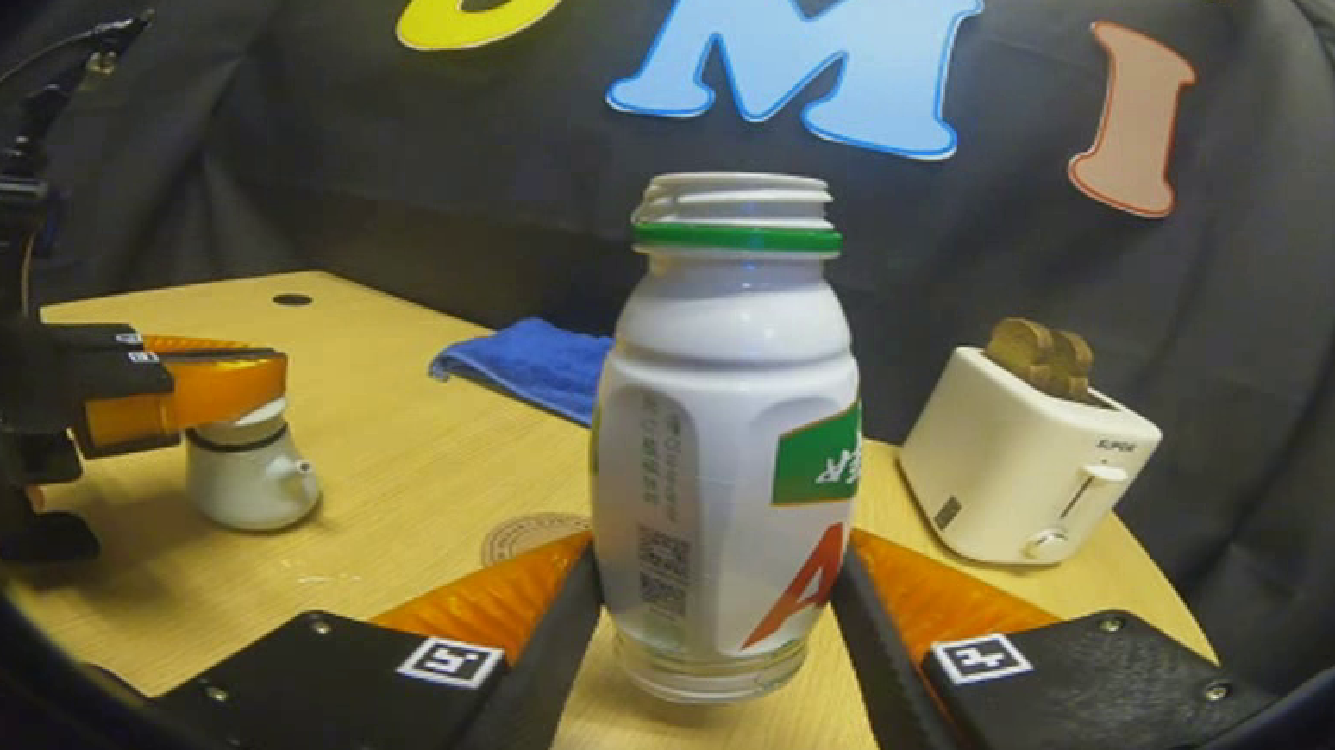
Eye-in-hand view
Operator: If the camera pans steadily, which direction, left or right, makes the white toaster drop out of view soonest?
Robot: Left.
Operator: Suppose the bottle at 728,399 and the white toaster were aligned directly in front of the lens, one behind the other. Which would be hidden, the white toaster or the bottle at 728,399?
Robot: The white toaster.
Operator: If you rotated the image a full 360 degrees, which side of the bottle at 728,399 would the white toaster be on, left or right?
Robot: Right.
